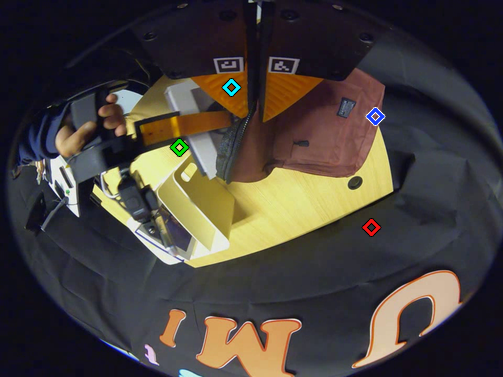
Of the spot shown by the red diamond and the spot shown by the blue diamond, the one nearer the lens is the spot shown by the blue diamond.
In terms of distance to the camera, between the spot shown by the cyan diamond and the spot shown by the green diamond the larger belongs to the spot shown by the green diamond.
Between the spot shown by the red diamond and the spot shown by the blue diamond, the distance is 39.4 cm.
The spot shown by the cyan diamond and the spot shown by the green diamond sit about 44.4 cm from each other.
